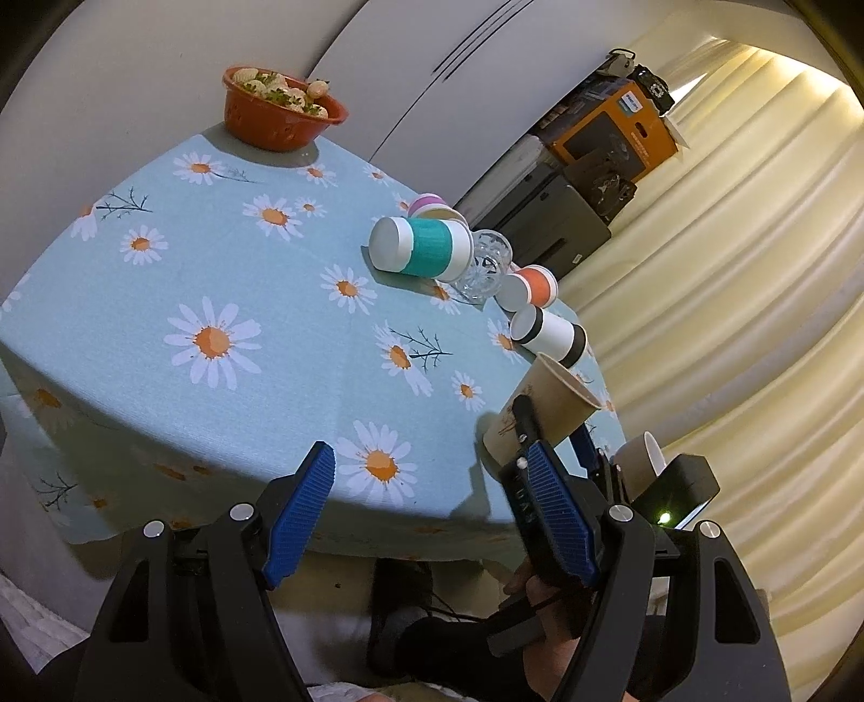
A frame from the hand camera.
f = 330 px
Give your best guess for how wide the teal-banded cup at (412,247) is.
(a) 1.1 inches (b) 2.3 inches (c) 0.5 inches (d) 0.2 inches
(b)

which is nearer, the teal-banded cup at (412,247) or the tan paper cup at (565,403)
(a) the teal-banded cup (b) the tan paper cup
(b)

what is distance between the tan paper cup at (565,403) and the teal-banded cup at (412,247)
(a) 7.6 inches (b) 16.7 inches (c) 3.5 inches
(a)

